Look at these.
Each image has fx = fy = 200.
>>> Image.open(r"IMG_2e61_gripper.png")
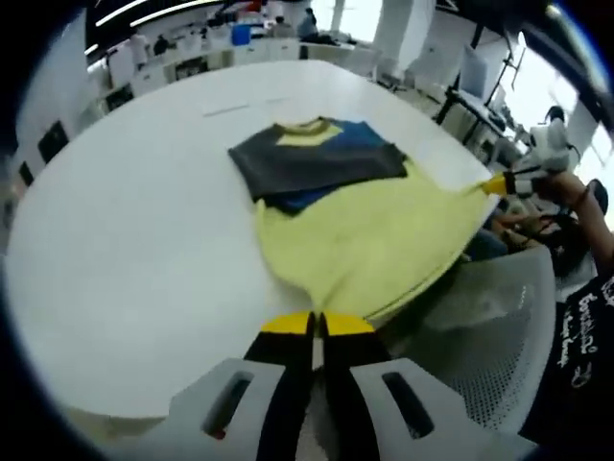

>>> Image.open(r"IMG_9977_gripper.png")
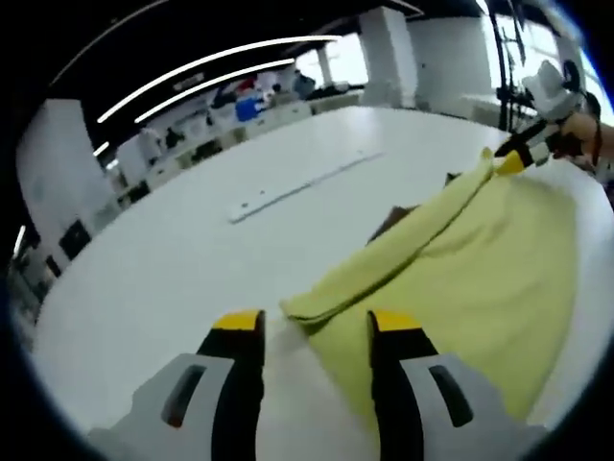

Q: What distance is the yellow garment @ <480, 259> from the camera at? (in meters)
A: It's roughly 0.13 meters from the lens.
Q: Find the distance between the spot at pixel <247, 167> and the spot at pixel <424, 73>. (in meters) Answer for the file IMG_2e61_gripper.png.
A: Roughly 4.79 meters.
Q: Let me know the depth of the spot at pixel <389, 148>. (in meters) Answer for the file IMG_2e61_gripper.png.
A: 0.39 meters, roughly.
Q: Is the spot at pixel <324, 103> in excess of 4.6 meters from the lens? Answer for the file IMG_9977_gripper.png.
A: no
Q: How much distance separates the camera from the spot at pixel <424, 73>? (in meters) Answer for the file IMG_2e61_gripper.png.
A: I'd say 2.96 meters.
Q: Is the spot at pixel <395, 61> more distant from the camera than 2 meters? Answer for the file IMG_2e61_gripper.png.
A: yes
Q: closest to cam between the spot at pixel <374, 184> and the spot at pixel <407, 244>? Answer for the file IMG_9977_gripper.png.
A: It looks like the spot at pixel <407, 244> is nearer.
